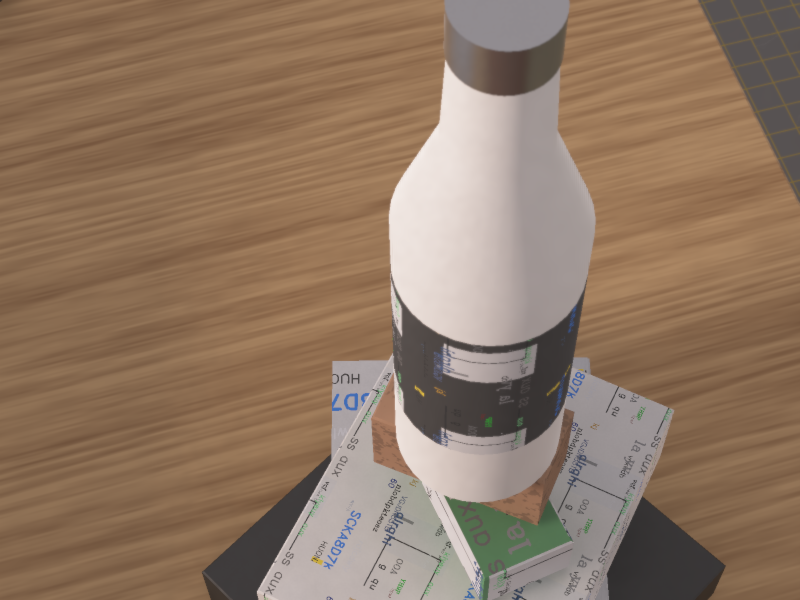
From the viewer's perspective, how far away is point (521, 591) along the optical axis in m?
0.615

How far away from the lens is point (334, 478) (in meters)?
0.640

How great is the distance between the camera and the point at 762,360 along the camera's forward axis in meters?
0.792

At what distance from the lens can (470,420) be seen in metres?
0.507

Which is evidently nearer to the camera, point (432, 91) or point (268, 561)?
point (268, 561)

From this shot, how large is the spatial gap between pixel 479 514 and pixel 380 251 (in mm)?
252

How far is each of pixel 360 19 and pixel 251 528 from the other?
0.333 meters

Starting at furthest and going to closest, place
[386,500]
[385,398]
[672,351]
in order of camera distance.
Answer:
[672,351] → [386,500] → [385,398]

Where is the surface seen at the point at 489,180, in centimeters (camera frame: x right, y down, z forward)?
(2.4, -3.1, 41.6)

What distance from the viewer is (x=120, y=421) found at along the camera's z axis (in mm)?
779

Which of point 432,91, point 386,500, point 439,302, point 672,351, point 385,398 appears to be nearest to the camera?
point 439,302

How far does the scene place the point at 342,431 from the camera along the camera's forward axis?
2.307 ft

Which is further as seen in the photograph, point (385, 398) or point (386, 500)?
point (386, 500)

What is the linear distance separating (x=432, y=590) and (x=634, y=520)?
133mm

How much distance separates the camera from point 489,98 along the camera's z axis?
15.31 inches

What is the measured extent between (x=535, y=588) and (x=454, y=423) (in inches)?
5.17

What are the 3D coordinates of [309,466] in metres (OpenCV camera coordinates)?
(-0.044, 0.081, 0.766)

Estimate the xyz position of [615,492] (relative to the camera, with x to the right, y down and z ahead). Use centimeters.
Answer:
(8.7, 7.7, 63.6)

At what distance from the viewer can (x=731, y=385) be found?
785 millimetres

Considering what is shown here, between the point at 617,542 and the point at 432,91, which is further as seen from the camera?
the point at 432,91

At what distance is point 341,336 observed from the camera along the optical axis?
2.632 ft

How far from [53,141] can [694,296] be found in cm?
35.6
